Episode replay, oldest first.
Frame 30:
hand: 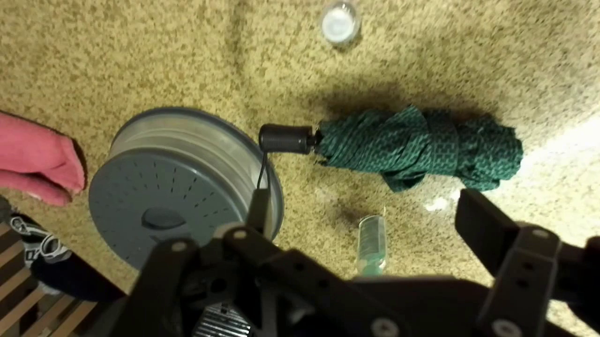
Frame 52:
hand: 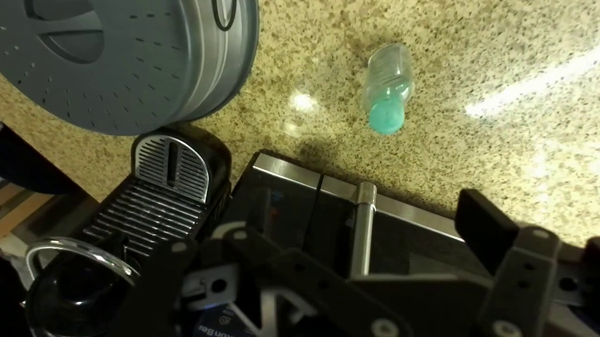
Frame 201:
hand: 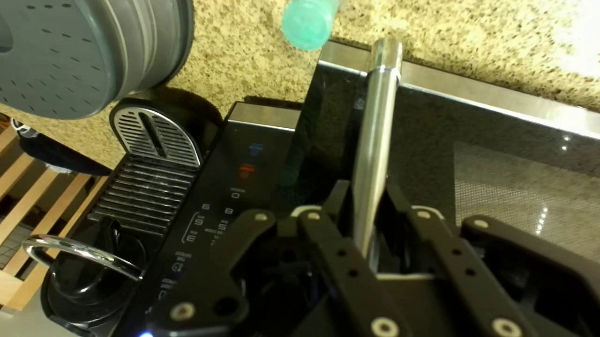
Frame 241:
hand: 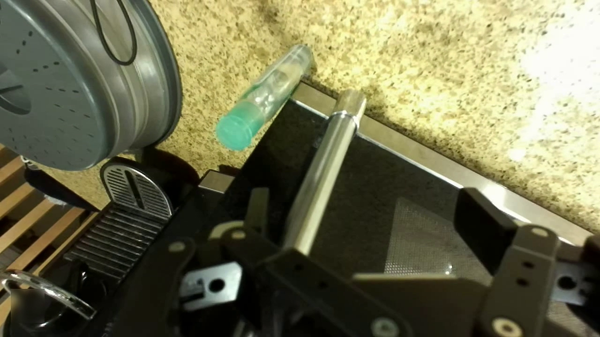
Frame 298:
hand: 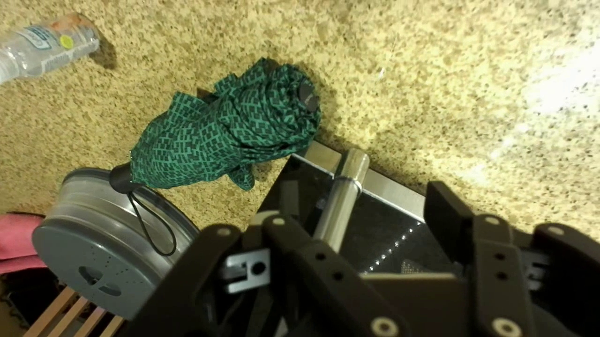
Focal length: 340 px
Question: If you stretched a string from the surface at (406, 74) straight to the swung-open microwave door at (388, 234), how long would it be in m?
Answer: They're about 0.118 meters apart.

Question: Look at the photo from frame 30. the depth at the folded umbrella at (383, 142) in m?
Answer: It's roughly 0.349 meters from the lens.

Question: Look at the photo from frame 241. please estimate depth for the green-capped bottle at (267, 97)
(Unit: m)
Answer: Around 0.220 meters.

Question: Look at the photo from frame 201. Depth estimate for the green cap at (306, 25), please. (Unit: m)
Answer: Roughly 0.156 meters from the viewpoint.

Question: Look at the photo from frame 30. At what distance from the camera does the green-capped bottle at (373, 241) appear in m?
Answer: 0.412 meters from the camera.

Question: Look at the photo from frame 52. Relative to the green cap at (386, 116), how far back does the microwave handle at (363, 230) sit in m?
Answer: 0.066 meters.

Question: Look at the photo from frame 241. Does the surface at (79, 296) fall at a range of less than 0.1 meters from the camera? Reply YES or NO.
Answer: NO

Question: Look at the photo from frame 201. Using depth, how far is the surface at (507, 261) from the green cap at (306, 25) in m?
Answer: Estimated: 0.123 meters.

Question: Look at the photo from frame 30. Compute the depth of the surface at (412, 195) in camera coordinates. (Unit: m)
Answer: It's roughly 0.438 meters from the lens.

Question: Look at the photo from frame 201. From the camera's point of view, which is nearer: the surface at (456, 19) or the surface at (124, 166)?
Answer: The surface at (456, 19).

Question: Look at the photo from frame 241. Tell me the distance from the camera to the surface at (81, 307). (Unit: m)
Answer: 0.303 meters from the camera.

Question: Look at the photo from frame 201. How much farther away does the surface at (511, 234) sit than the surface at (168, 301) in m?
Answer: The surface at (511, 234) is 0.030 meters farther back.

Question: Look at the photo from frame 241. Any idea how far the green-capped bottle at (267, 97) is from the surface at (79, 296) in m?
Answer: roughly 0.279 meters

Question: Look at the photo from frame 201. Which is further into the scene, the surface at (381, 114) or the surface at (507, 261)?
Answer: The farther one is the surface at (381, 114).

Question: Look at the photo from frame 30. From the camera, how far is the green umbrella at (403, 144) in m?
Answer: That's 0.345 meters.

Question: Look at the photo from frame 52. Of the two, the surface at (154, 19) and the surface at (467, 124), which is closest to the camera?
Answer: The surface at (154, 19), I think.

